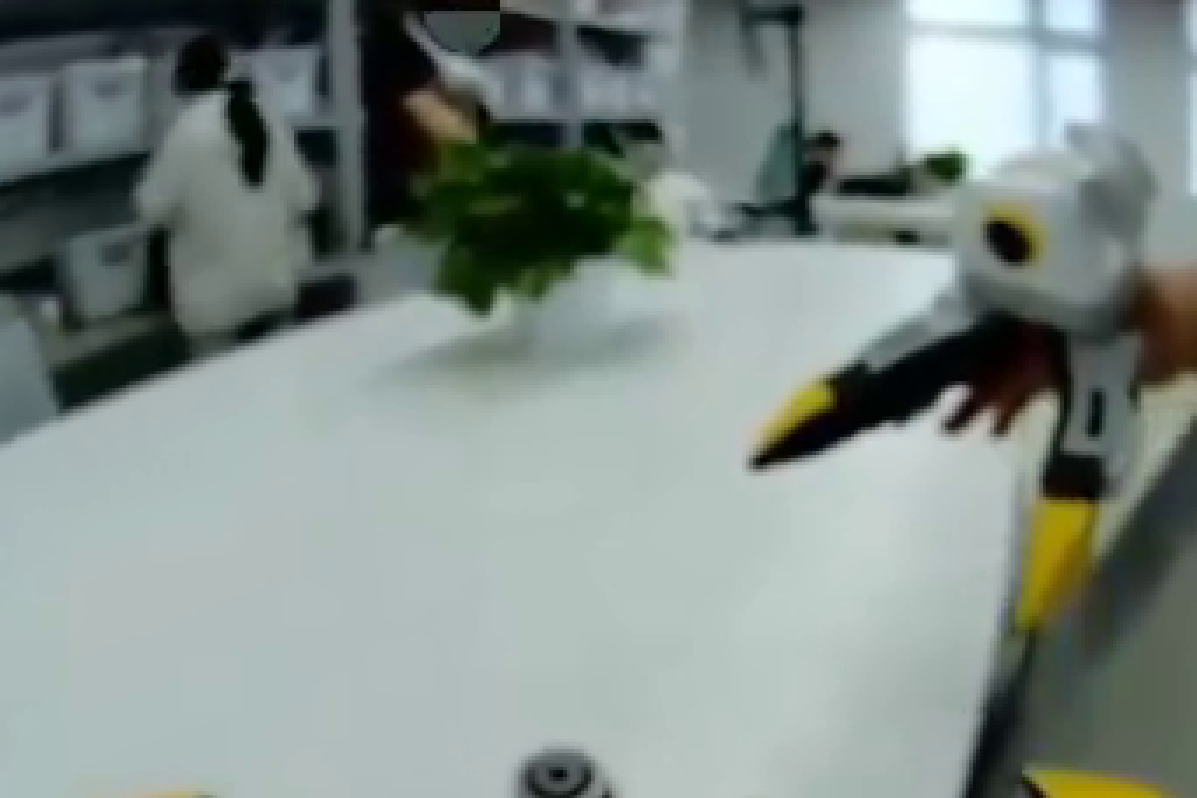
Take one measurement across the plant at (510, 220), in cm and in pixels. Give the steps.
Real span ~ 28.4 cm
Edges: (423, 240), (642, 191)
Apparent span = sqrt((642 - 423)**2 + (240 - 191)**2) = 224 px
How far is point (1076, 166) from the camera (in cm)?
22.1
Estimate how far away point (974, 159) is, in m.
4.09
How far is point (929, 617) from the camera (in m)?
0.41
